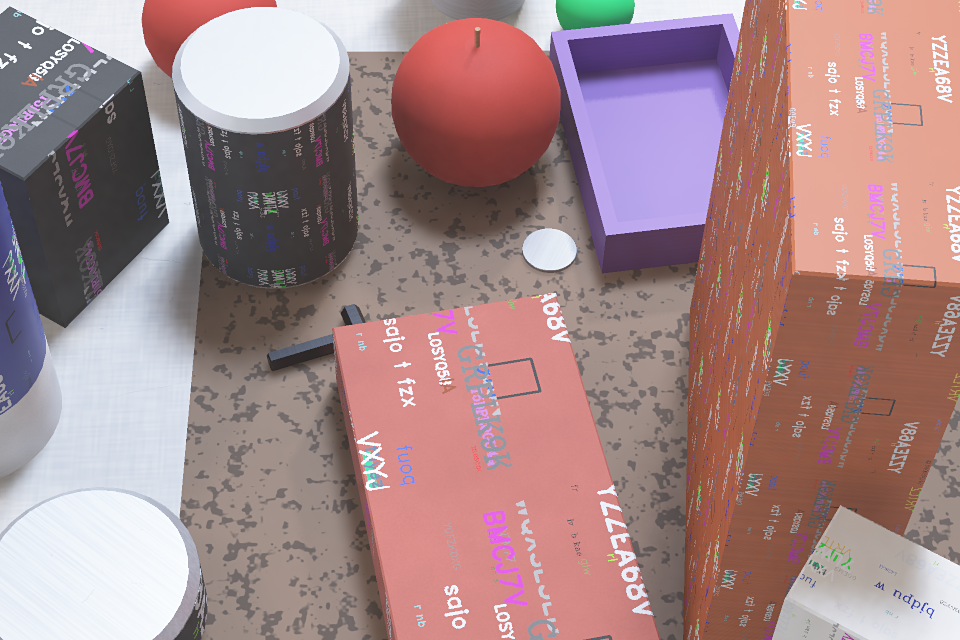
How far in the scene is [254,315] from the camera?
801 millimetres

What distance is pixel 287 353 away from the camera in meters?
0.779

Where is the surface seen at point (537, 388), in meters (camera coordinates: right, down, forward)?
(0.024, 0.028, 0.732)

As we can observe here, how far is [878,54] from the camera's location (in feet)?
1.696

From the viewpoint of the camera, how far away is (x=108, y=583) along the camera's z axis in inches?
26.69

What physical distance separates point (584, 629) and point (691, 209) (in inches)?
9.80

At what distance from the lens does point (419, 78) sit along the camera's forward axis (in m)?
0.805

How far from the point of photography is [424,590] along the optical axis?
2.213 ft

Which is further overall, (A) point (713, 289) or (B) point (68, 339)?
(B) point (68, 339)

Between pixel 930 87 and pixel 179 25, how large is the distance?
1.421 ft

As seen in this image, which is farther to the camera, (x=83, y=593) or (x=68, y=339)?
(x=68, y=339)

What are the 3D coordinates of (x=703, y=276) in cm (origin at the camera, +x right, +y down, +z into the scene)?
(9.4, -1.8, 74.7)

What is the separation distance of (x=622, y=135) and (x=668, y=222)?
8.1 centimetres

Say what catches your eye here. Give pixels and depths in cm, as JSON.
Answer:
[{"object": "coin", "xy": [549, 250], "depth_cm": 82.4}, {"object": "hex key", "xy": [314, 345], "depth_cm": 78.2}]

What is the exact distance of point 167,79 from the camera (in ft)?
2.922

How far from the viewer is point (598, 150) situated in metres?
0.861

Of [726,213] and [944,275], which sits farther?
[726,213]

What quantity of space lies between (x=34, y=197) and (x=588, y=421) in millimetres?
243
